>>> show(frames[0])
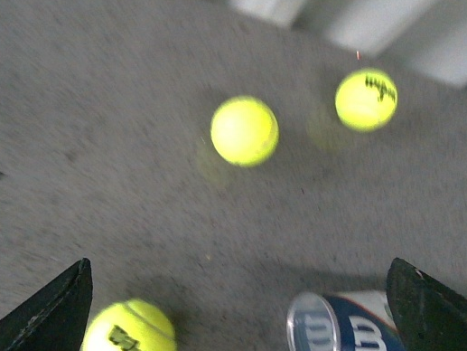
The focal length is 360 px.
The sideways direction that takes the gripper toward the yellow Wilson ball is left.
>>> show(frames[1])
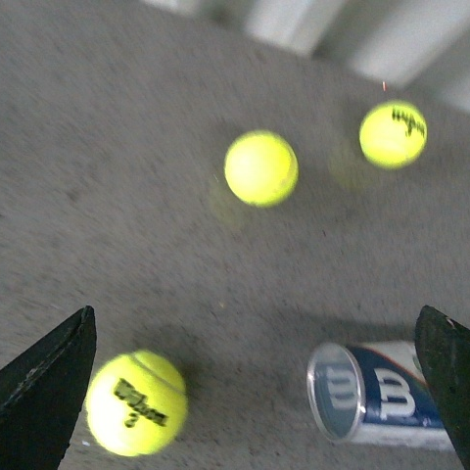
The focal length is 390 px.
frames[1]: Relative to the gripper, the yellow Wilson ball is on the left.
